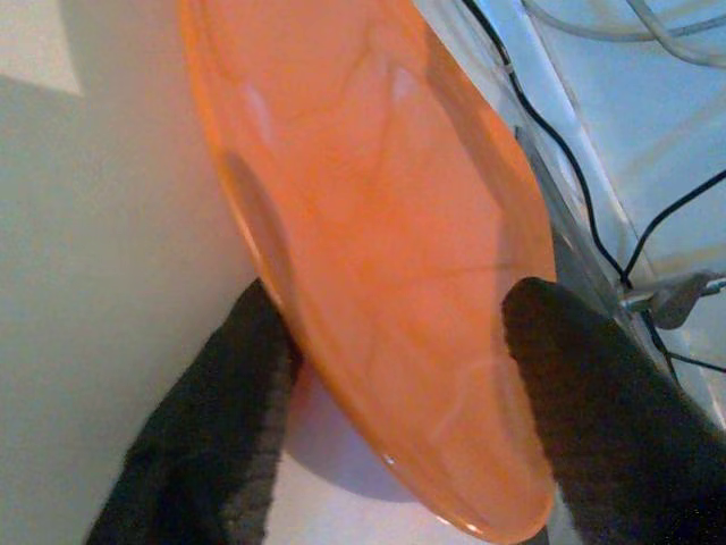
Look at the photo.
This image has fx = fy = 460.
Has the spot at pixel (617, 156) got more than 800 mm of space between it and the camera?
nope
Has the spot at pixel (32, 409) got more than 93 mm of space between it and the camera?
nope
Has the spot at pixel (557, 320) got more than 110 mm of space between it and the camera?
nope
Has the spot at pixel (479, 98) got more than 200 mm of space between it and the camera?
yep
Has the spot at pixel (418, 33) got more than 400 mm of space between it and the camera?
nope
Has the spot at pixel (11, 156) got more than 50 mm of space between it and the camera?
yep
